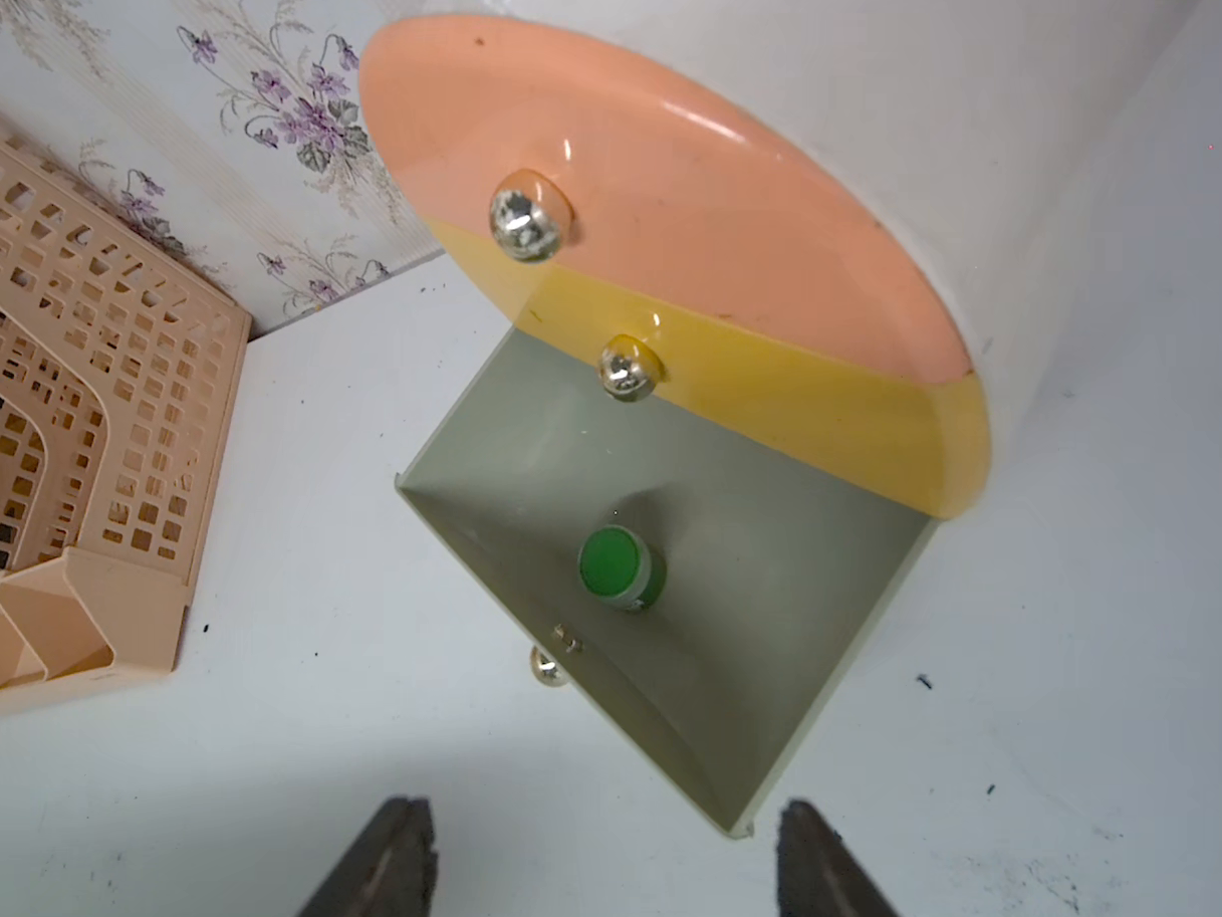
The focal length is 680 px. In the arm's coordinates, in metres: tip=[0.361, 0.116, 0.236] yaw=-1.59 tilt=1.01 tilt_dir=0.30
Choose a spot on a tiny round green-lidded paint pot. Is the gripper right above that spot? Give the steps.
Tiny round green-lidded paint pot: pixel (620, 569)
Spot straight below the gripper: (840, 827)
Gap right in the picture ~ -0.073 m
Gap up in the picture ~ 0.097 m
Picture right, in the arm's axes = (cos(yaw), sin(yaw)) = (cos(-1.59), sin(-1.59)) = (-0.019, -1.000)
Picture up, in the arm's axes = (-sin(yaw), cos(yaw)) = (1.000, -0.019)
Move = gap right * picture right + gap up * picture up = -0.073 * (-0.019, -1.000) + 0.097 * (1.000, -0.019) = (0.098, 0.071) m
New position = tip + move = (0.361, 0.116) + (0.098, 0.071) = (0.459, 0.187) m
Distance to move = sqrt(0.098**2 + 0.071**2) = 0.121 m
Lined up (within 0.02 m)? 0.121 >= 0.02, so no
